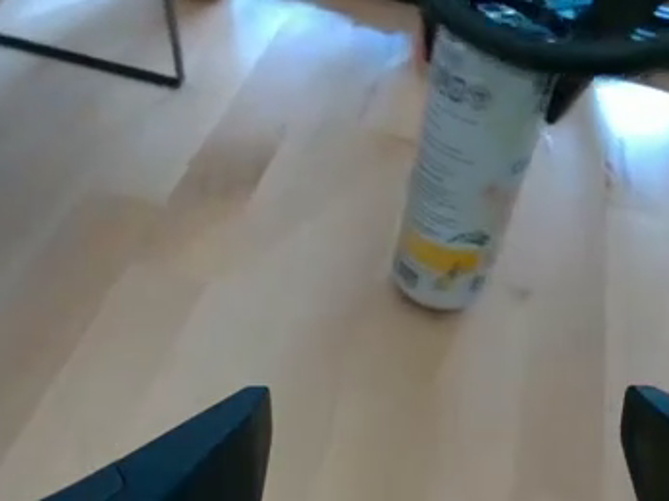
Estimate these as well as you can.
fingertip distance (the can at pixel <486, 95>) ... 18.5 cm
